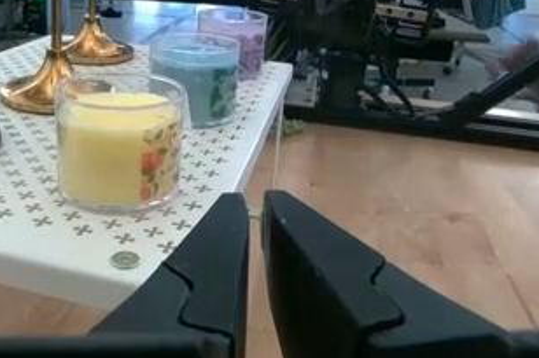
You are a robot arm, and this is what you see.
### What's the actual width across the yellow candle at pixel x=118, y=126?
It's about 5cm across.

